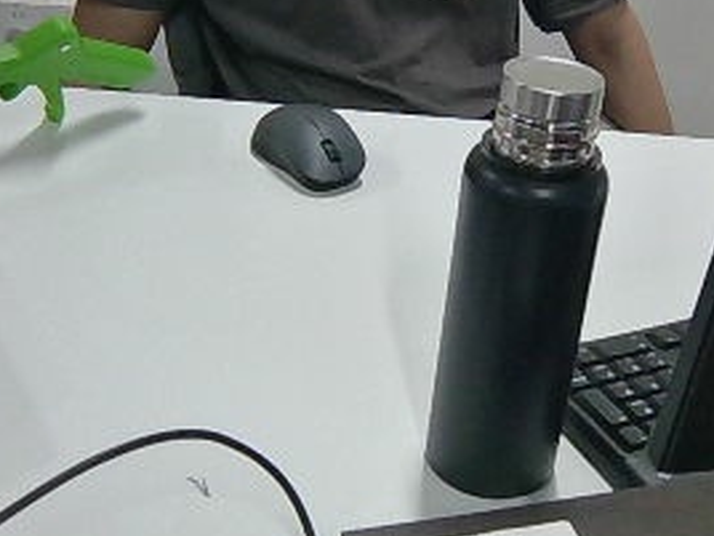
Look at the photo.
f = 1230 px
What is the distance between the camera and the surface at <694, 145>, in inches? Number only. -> 41.7
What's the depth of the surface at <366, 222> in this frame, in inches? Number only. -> 34.9
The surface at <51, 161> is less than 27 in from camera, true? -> nope
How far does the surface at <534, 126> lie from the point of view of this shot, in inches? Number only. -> 21.8
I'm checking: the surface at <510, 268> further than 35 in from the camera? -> nope
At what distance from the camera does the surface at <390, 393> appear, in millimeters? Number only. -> 717
